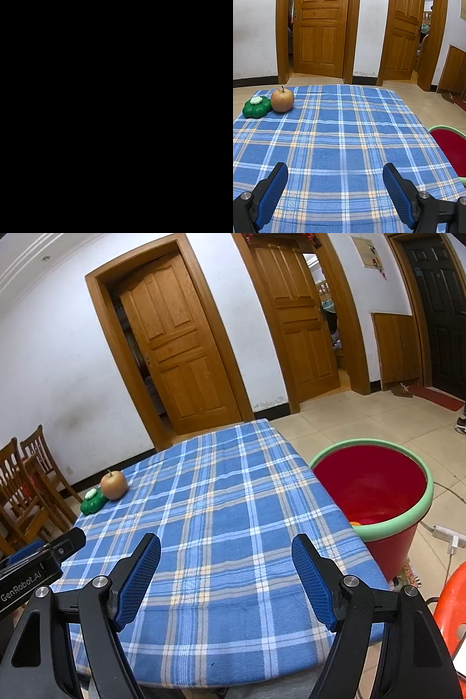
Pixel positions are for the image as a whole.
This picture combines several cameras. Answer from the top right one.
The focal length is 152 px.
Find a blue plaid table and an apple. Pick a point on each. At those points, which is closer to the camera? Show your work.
Blue plaid table: pixel (339, 149), depth ≈ 31.3 cm
Apple: pixel (282, 99), depth ≈ 37.5 cm
Comparison: 31.3 < 37.5
Answer: blue plaid table
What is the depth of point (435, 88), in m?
2.143
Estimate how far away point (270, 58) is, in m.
1.666
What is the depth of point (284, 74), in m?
1.864
